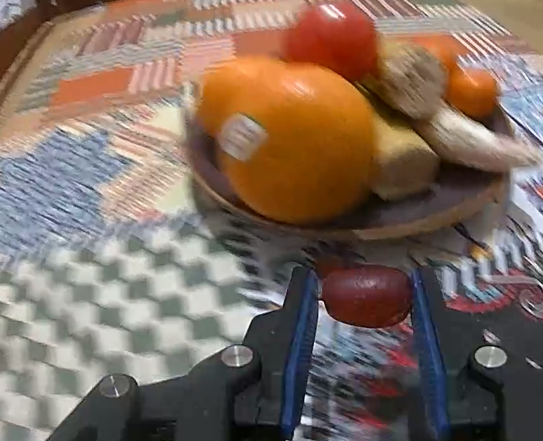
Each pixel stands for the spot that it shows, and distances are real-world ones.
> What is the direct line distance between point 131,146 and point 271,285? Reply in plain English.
15.1 cm or so.
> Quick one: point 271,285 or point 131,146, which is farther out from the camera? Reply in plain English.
It's point 131,146.
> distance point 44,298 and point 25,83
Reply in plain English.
82.5 cm
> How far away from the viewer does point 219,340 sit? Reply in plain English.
Maybe 16.7 cm.
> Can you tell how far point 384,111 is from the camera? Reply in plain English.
Around 19.2 cm.
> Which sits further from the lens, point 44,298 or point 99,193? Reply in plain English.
That would be point 99,193.
